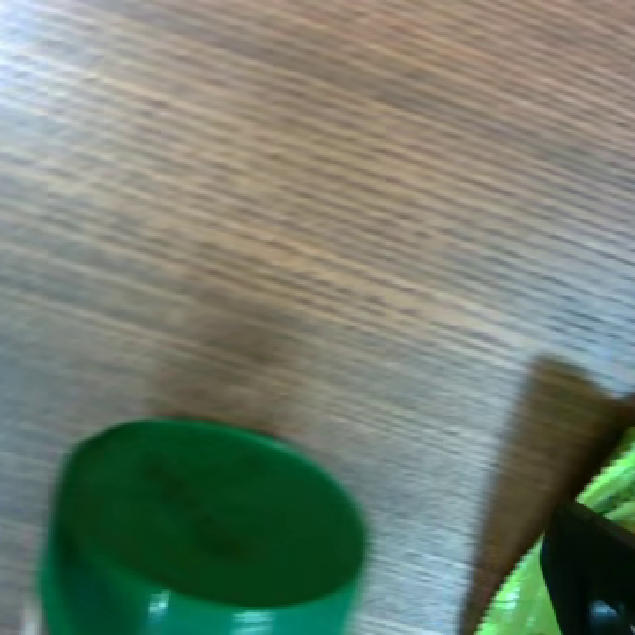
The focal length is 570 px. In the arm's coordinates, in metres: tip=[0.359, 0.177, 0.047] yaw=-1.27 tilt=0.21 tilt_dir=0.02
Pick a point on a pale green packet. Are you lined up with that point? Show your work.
Pale green packet: at (632, 491)
Spot straight below the gripper: (255, 398)
Error right in the image ≈ 0.097 m
Error up in the image ≈ -0.022 m
Image right, in the arm's axes = (cos(yaw), sin(yaw)) = (cos(-1.27), sin(-1.27)) = (0.296, -0.955)
Image up, in the arm's axes = (-sin(yaw), cos(yaw)) = (0.955, 0.296)
Move = error right × image right + error up × image up = 0.097 × (0.296, -0.955) + (-0.022) × (0.955, 0.296) = (0.008, -0.099) m
Target = tip + move = (0.359, 0.177) + (0.008, -0.099) = (0.367, 0.078) m
Distance to move = √(0.008² + (-0.099)²) = 0.099 m
Lined up (within 0.02 m)? 0.099 ≥ 0.02, so no
